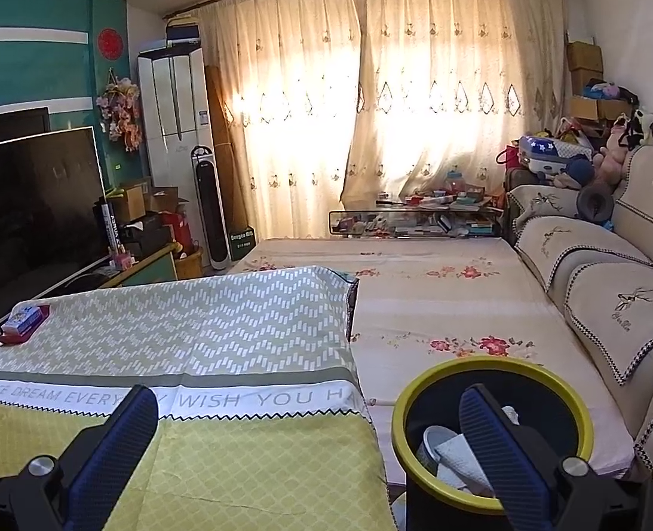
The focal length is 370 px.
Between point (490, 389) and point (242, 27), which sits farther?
point (242, 27)

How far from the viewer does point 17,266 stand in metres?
1.342

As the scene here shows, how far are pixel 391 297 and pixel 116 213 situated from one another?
1669 mm

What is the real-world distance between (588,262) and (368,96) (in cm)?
200.9

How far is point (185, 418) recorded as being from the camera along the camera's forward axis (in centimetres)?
31.7

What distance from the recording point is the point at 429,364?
118.0 centimetres

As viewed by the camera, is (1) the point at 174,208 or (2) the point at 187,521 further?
(1) the point at 174,208

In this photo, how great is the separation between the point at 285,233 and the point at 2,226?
2189mm

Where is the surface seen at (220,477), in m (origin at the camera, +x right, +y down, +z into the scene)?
(-0.084, 0.169, 0.251)

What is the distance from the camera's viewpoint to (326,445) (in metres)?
0.282

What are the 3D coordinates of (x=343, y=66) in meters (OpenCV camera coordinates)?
(0.148, -1.533, 2.533)

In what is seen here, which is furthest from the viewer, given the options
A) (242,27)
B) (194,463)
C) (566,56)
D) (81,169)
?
(242,27)

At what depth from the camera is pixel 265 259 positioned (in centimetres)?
239.0

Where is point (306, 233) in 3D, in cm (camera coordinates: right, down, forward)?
(-16.3, -26.6, 305.2)

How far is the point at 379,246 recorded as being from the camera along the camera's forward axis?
7.895 feet

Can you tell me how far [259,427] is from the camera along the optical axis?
30.7 cm

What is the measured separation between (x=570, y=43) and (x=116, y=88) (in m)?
3.358

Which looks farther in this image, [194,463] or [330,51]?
[330,51]

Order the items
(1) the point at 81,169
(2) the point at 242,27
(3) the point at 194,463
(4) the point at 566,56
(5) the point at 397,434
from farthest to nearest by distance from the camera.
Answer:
(2) the point at 242,27 → (4) the point at 566,56 → (1) the point at 81,169 → (5) the point at 397,434 → (3) the point at 194,463

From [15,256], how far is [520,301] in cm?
243.5

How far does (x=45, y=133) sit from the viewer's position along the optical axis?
1.449 m

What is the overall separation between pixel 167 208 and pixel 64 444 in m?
2.297

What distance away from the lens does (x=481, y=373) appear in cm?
43.2
